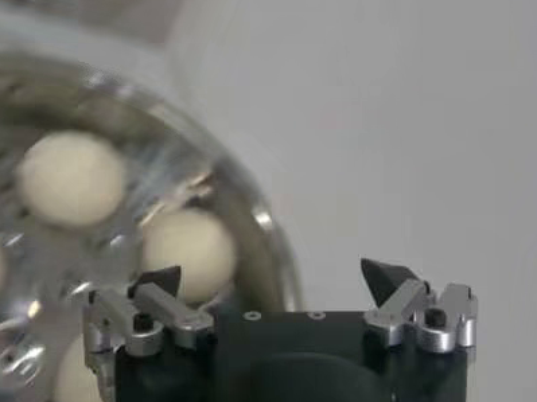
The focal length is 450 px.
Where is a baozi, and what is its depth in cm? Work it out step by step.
Position in the image: (72, 178)
Opposite edges: (18, 179), (125, 179)
Apparent span = 125 - 18 = 107 px
Actual span: about 7.5 cm
Depth = focal length * actual span / apparent span = 450 * 7.5 / 107 = 31.5 cm
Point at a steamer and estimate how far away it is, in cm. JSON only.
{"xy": [264, 238], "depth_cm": 36.1}
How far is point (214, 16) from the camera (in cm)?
78.4
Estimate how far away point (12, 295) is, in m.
0.275
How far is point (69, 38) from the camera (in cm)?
73.3
